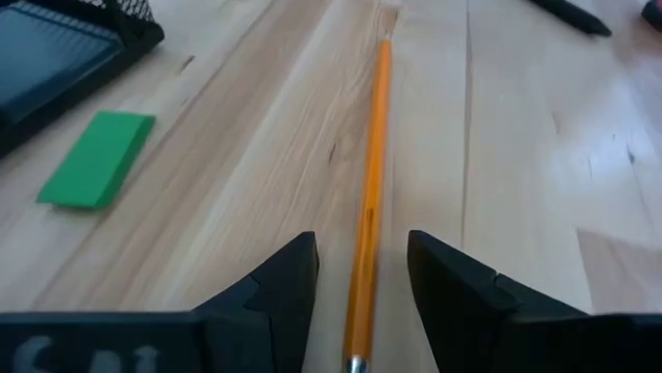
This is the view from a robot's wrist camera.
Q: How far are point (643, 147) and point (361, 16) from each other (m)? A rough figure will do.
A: Close to 0.14 meters.
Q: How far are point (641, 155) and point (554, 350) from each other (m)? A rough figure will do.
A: Close to 0.14 meters.
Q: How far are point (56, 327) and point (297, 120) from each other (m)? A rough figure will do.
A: Close to 0.11 meters.
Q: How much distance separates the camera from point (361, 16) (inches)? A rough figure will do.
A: Looks like 7 inches.
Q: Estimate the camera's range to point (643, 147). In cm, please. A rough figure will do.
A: The depth is 14 centimeters.
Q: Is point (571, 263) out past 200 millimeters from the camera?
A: No
